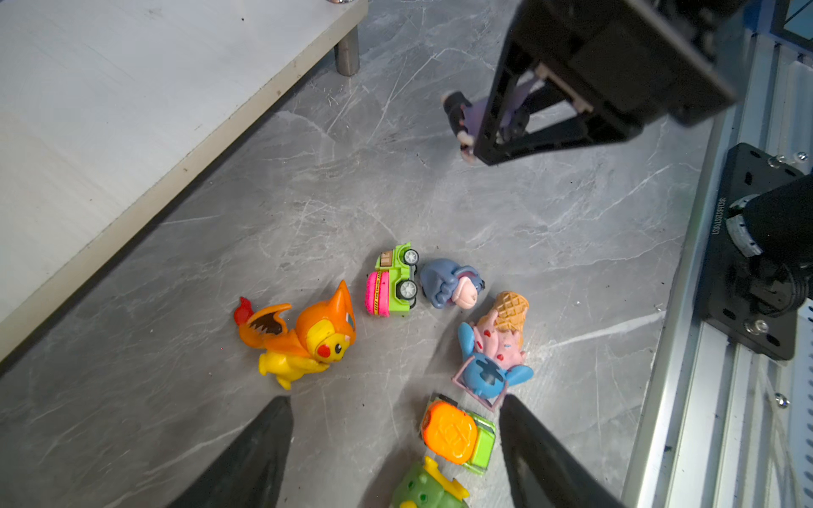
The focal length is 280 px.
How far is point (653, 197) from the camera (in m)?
0.275
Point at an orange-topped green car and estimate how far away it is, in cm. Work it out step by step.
Pixel: (458, 434)
Opposite edges: (424, 415), (491, 453)
Apparent size = sqrt((491 - 424)^2 + (453 - 415)^2) = 77 px
Physical size: about 4.4 cm
Distance from the camera = focal length * physical size / apparent size = 280 * 4.4 / 77 = 16.0 cm
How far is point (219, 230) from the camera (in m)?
0.228
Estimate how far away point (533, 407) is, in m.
0.204
